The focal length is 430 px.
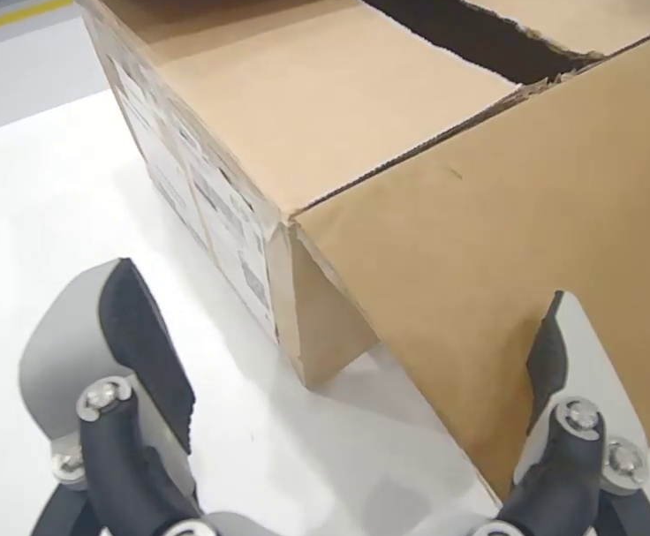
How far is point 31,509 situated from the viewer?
0.753 ft

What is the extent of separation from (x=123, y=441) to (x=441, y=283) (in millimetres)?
100

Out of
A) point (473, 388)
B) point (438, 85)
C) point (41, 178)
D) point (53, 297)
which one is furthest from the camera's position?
point (41, 178)

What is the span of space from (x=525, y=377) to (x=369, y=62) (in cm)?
14.8

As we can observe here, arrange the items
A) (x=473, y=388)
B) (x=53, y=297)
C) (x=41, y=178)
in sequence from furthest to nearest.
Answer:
(x=41, y=178)
(x=53, y=297)
(x=473, y=388)

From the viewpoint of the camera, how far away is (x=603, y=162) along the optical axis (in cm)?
16.8

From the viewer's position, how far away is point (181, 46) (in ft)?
0.651

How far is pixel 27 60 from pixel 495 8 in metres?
1.887

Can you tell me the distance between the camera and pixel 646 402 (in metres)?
0.131

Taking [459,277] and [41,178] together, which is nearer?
[459,277]

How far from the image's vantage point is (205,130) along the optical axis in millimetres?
168

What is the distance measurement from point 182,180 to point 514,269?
0.197 metres

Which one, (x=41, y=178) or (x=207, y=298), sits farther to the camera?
(x=41, y=178)

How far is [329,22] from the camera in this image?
0.690 feet

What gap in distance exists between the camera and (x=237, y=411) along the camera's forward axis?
0.261m

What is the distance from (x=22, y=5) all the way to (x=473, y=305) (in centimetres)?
240.2

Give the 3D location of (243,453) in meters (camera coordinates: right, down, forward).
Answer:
(-0.048, 0.109, 0.247)

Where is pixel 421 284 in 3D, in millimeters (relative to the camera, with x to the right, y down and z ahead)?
(31, 5, 134)

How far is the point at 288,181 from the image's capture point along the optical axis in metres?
0.149

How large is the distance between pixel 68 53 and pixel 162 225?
1.683 metres

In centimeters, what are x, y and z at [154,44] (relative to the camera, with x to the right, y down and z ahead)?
(-8.0, -10.5, 19.9)

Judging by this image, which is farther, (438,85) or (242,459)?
(242,459)

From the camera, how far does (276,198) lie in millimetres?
145
